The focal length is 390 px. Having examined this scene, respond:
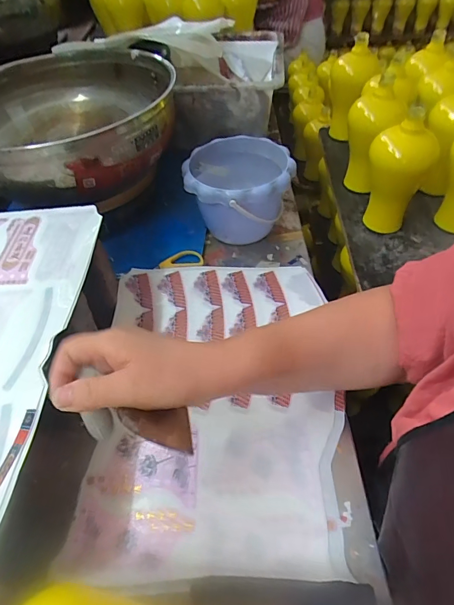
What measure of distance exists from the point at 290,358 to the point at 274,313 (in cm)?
19.9

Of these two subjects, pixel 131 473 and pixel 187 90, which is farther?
pixel 187 90

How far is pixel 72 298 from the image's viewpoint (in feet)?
1.26

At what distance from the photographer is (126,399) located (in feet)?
0.91

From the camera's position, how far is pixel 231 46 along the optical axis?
2.596ft

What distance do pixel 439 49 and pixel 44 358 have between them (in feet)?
3.32

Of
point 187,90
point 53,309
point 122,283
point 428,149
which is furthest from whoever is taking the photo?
point 187,90

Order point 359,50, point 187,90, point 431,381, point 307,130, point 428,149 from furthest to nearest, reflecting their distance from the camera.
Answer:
point 307,130 → point 359,50 → point 187,90 → point 428,149 → point 431,381

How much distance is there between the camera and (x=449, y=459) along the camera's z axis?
0.23 metres

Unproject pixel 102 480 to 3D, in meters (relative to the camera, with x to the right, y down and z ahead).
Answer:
(-0.125, 0.178, 0.394)

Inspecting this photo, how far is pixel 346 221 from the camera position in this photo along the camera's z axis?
747mm

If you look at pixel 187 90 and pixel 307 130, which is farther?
pixel 307 130

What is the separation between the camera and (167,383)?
28.3cm

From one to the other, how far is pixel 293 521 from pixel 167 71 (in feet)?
2.01

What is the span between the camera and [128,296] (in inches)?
21.29

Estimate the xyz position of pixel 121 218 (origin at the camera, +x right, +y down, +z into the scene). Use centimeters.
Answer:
(-17.1, -13.7, 63.9)

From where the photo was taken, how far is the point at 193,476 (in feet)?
1.28

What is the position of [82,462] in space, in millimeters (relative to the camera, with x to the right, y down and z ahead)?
(-147, 163, 401)

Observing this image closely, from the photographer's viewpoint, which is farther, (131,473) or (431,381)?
(131,473)

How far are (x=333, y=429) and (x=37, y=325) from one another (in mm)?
310

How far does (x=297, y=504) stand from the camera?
0.37 metres

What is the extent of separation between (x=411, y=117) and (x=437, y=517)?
0.54m

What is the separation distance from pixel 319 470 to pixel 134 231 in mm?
446
